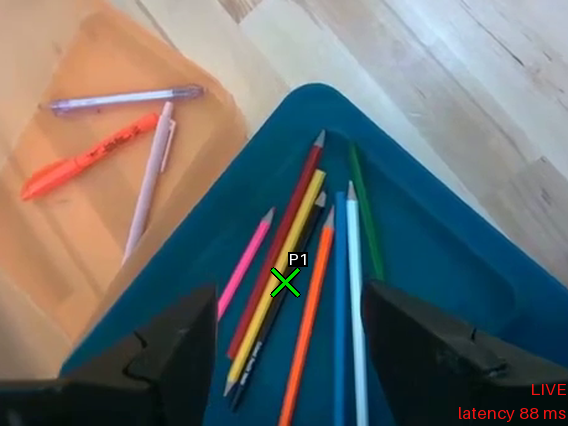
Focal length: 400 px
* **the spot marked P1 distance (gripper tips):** 16.8 centimetres.
